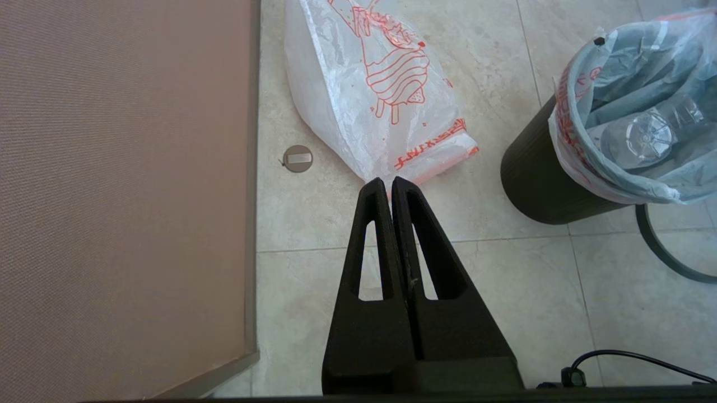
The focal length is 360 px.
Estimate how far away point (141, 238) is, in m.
0.342
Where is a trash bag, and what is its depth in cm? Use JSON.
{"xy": [633, 118], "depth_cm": 52.0}
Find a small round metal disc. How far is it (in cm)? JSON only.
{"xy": [297, 155], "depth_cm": 72.9}
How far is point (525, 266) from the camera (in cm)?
69.0
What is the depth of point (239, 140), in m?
0.618
